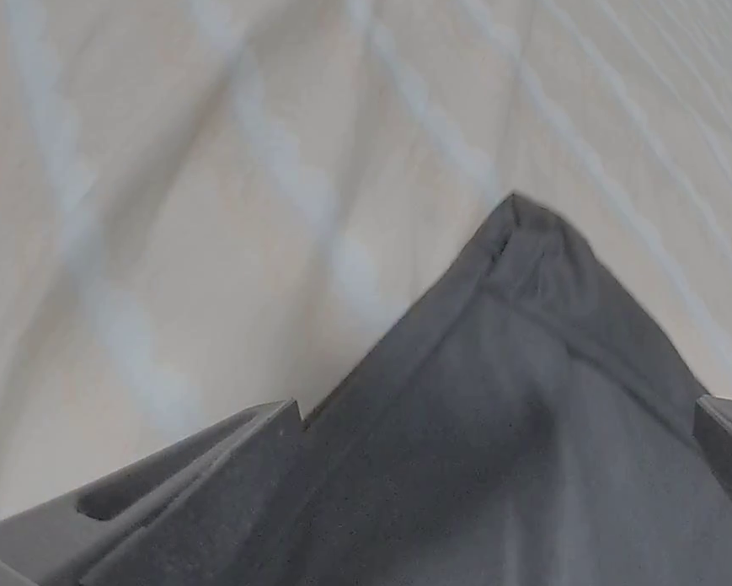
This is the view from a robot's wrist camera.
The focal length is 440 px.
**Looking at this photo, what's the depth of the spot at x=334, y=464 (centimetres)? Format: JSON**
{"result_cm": 14.0}

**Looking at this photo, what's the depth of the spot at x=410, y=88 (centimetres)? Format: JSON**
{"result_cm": 19.1}

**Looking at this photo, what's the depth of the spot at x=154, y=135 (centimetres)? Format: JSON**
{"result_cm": 15.3}

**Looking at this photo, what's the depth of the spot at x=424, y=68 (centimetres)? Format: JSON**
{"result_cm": 19.7}

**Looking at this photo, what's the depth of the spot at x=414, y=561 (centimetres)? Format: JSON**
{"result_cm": 14.0}

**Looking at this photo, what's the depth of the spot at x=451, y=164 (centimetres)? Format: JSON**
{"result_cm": 18.7}

